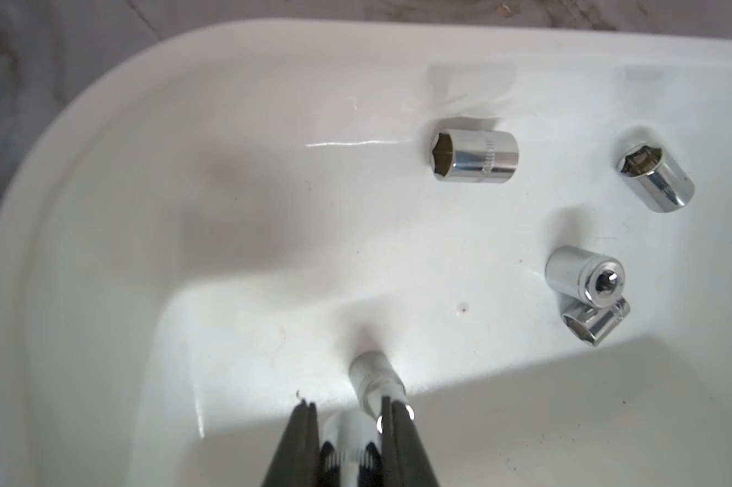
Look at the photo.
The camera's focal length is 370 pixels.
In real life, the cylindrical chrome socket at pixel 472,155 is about three centimetres long.
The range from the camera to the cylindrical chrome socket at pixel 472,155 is twelve centimetres.
